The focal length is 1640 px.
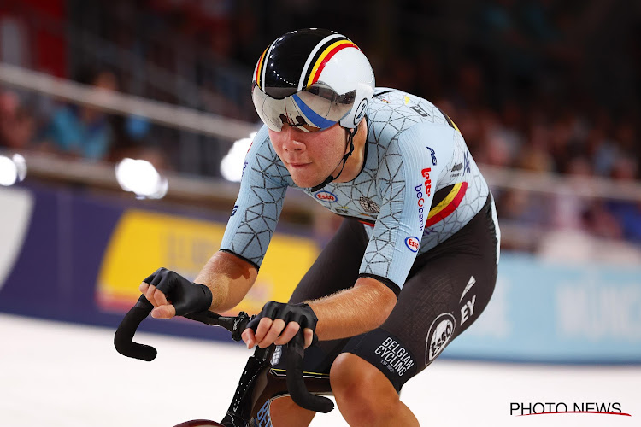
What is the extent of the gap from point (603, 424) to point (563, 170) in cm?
1277

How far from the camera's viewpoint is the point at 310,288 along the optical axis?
6.54 metres

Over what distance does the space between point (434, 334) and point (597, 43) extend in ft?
78.1

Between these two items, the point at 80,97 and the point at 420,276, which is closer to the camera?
the point at 420,276

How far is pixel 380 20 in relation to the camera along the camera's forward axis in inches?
966

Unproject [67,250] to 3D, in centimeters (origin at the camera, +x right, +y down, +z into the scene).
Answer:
(-184, 27, 1197)

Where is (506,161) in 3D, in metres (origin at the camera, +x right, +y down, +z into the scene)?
(2.20, -0.61, 19.37)

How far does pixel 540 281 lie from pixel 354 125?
9.30 m

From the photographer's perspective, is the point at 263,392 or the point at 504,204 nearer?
the point at 263,392

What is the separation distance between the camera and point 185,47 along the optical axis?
17281 millimetres

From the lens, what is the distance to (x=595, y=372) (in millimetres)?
13734

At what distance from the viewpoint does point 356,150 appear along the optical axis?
5.56 metres

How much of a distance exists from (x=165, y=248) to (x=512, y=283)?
3.29 meters

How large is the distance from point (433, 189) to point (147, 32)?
11410 millimetres

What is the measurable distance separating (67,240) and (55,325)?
2.10 feet

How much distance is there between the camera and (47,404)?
7.79 m

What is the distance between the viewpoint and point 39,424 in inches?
279

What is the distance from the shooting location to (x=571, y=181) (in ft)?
60.7

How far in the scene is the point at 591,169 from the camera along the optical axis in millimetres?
21672

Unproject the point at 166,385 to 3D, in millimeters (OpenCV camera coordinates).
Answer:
(-866, 967, 9211)

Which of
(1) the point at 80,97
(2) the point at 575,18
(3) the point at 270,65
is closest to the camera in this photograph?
(3) the point at 270,65

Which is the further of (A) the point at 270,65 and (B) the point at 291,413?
(B) the point at 291,413

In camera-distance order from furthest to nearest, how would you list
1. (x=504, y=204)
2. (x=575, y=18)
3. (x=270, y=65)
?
1. (x=575, y=18)
2. (x=504, y=204)
3. (x=270, y=65)
